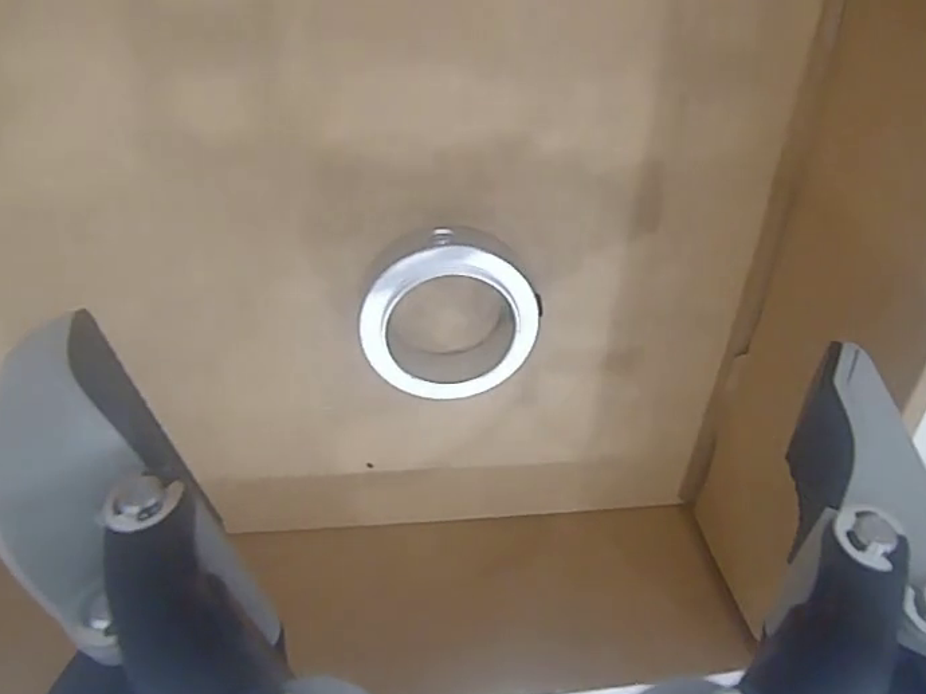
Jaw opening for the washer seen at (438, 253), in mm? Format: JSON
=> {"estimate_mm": 49}
